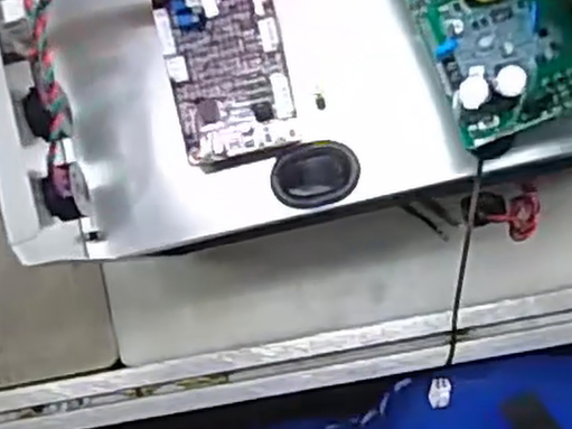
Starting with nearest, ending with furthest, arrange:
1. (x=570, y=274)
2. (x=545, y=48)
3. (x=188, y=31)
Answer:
1. (x=545, y=48)
2. (x=188, y=31)
3. (x=570, y=274)

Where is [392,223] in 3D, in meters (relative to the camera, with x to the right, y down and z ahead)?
(0.076, 0.007, 0.602)

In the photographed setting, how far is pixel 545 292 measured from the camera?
0.61m

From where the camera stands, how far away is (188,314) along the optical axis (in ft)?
2.08

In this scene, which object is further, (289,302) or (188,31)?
(289,302)

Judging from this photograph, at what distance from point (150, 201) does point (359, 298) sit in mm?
192

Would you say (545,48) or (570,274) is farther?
(570,274)

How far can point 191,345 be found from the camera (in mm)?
636

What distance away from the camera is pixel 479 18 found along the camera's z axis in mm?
402

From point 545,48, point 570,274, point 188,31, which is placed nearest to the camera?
point 545,48

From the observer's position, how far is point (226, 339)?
634 mm

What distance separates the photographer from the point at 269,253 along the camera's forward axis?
62.6 cm

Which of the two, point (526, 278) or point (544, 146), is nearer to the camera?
point (544, 146)

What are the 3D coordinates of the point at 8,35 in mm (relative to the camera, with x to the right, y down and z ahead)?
(-121, -78, 375)

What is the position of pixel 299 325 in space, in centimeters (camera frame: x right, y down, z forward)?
(1.0, 8.3, 62.7)

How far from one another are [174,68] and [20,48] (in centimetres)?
8.1

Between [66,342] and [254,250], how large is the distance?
16.4cm

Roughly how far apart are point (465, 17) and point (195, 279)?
1.005ft

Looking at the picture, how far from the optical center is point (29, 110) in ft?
1.34

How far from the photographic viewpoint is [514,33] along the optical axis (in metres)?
0.40

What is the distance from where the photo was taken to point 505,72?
0.37m

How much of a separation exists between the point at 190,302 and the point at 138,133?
17.9 centimetres

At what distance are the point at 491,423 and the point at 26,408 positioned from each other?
1.197ft
